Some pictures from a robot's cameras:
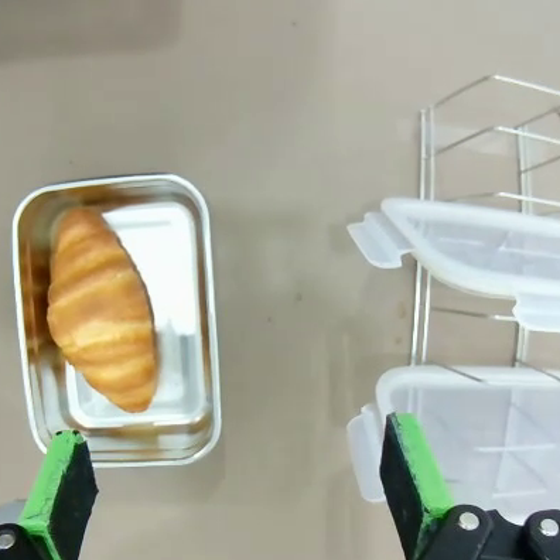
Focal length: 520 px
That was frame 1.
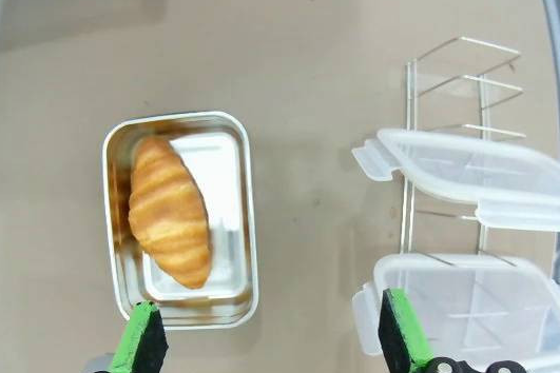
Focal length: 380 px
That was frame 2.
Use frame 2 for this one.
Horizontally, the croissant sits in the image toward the left.
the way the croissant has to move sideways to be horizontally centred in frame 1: right.
